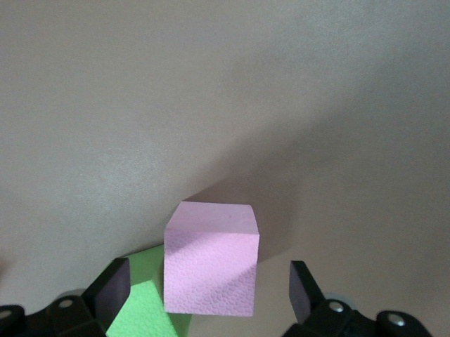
<question>Would sliding the green block located at 143,317 a little rightward in the image bring it nearer to the pink block located at 211,239?</question>
<answer>yes</answer>
<question>Seen from the camera, does reaching the green block located at 143,317 from its left put the hand between the pink block located at 211,239 and the green block located at 143,317?</question>
<answer>no</answer>
<question>If you index the photo as a matrix with rows counted from the top, does the pink block located at 211,239 sit in a later row than the green block located at 143,317?</question>
<answer>no</answer>
